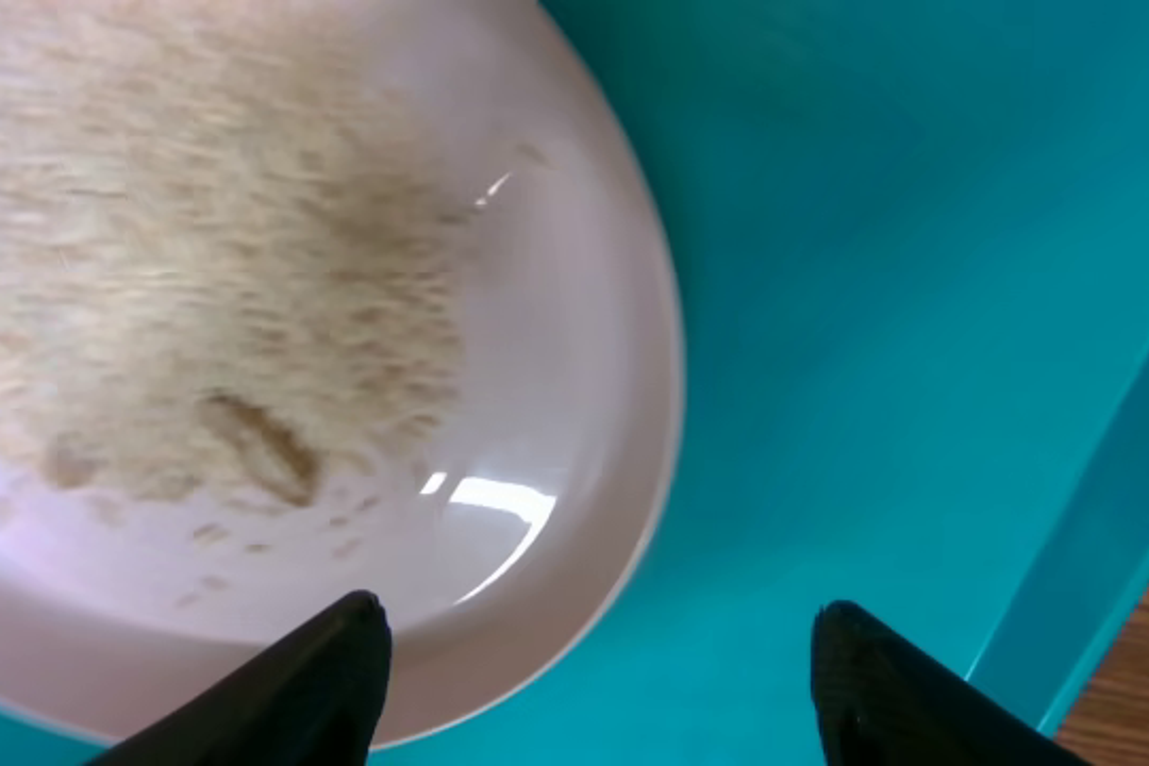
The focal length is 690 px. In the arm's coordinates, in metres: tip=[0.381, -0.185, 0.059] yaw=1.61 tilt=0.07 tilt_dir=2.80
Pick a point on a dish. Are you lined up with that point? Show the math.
Dish: at (84, 607)
Spot straight below the gripper: (596, 450)
Gap right in the picture ≈ -0.121 m
Gap up in the picture ≈ -0.042 m
Picture right, in the arm's axes = (cos(yaw), sin(yaw)) = (cos(1.61), sin(1.61)) = (-0.039, 0.999)
Picture up, in the arm's axes = (-sin(yaw), cos(yaw)) = (-0.999, -0.039)
Move = gap right × picture right + gap up × picture up = -0.121 × (-0.039, 0.999) + (-0.042) × (-0.999, -0.039) = (0.047, -0.119) m
New position = tip + move = (0.381, -0.185) + (0.047, -0.119) = (0.428, -0.304) m
Distance to move = √(0.047² + (-0.119)²) = 0.128 m
Lined up (within 0.02 m)? 0.128 ≥ 0.02, so no
